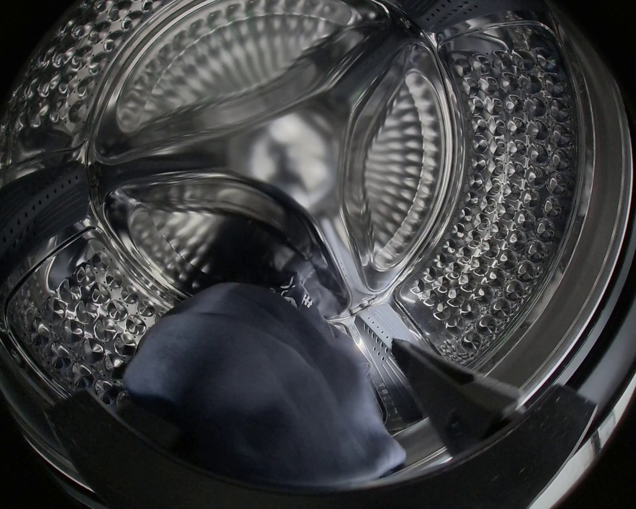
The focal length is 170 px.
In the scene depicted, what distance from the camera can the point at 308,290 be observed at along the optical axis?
0.824 feet

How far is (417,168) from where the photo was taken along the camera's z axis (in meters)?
0.21

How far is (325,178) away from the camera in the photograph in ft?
0.55

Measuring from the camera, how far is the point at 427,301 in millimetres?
232

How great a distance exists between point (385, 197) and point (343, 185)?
0.230ft

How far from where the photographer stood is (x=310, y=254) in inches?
8.41

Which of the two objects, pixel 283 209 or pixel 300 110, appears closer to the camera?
pixel 300 110

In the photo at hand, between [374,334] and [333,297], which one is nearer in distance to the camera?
[374,334]

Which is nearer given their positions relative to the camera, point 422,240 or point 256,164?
point 256,164

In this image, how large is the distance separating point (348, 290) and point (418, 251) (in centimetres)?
13.9

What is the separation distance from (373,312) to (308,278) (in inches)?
4.62

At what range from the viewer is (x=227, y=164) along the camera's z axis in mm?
142

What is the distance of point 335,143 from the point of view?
14.9cm

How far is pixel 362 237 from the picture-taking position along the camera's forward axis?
22.2 centimetres

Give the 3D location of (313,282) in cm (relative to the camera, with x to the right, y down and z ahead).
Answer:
(-0.6, 4.1, 24.4)

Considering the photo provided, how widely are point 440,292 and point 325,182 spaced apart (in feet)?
0.74

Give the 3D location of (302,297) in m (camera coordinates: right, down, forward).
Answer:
(-0.020, 0.058, 0.223)
